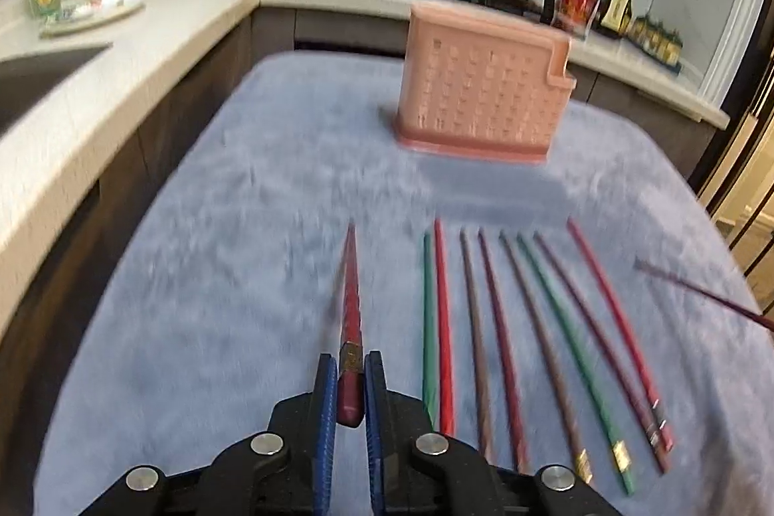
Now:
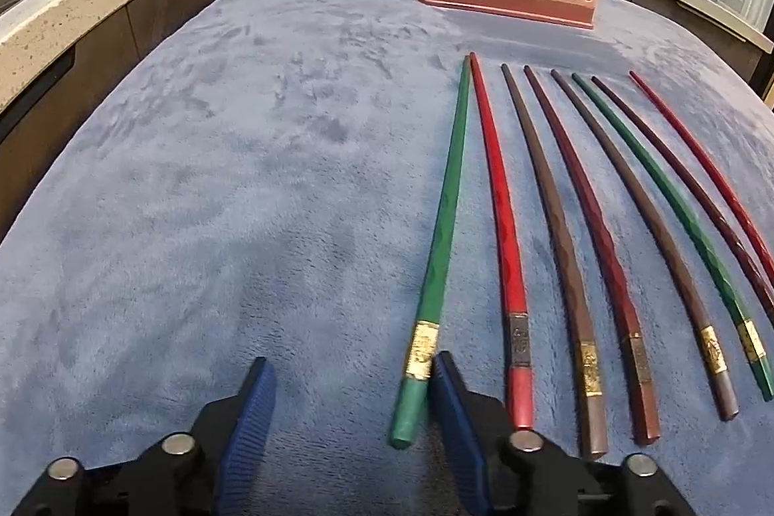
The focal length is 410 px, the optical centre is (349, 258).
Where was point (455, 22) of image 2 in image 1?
[427, 175]
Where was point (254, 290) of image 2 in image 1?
hidden
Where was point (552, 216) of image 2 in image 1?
[479, 381]
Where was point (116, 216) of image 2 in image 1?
[179, 375]
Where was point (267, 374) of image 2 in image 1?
hidden
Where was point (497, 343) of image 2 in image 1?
hidden
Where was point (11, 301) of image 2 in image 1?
[100, 434]
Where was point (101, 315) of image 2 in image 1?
[185, 453]
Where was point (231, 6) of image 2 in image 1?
[233, 135]
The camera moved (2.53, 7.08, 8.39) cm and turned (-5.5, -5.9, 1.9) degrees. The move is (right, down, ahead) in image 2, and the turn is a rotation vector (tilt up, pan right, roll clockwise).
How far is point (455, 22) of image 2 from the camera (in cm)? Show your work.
Same point in image 1: (427, 175)
Lens distortion: too large to triangulate
Estimated depth ≈ 28.4 cm
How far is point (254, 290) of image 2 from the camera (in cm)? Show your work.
Same point in image 1: hidden, so can't triangulate
Estimated depth ≈ 13.8 cm
